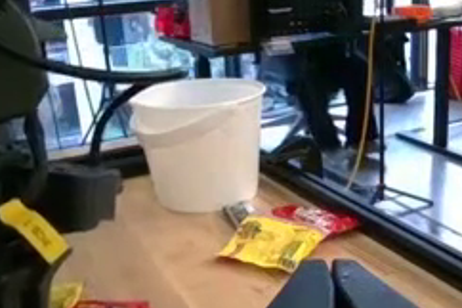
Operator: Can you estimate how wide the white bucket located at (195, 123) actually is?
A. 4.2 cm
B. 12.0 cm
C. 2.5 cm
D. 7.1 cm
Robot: B
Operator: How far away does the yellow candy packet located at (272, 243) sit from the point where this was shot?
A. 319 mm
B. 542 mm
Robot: B
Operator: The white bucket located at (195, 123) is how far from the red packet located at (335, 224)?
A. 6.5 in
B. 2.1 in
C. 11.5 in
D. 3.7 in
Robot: A
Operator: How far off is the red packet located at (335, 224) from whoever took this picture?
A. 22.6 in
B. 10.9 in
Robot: A
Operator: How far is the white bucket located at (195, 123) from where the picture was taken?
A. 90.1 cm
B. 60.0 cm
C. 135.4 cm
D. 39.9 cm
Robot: B
